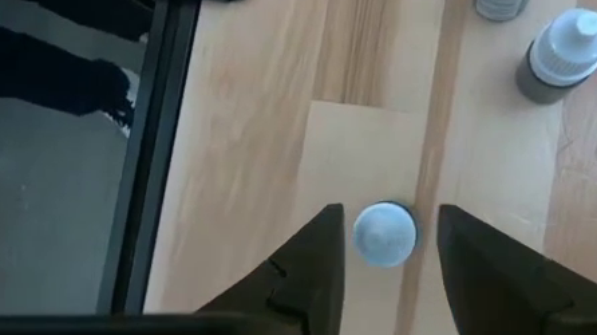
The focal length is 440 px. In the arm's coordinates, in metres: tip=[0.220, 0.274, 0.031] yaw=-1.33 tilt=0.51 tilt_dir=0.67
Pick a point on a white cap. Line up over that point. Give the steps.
White cap: at (384, 225)
Spot straight below the gripper: (395, 217)
Error right in the picture ≈ -0.002 m
Error up in the picture ≈ -0.001 m
Picture right, in the arm's axes = (cos(yaw), sin(yaw)) = (cos(-1.33), sin(-1.33)) = (0.238, -0.971)
Picture up, in the arm's axes = (-sin(yaw), cos(yaw)) = (0.971, 0.238)
Move = error right × picture right + error up × picture up = -0.002 × (0.238, -0.971) + (-0.001) × (0.971, 0.238) = (-0.001, 0.002) m
Goal = tip + move = (0.220, 0.274) + (-0.001, 0.002) = (0.219, 0.276) m
Distance to move = √((-0.001)² + 0.002²) = 0.002 m
Lined up already (within 0.02 m)? 0.002 < 0.02, so yes
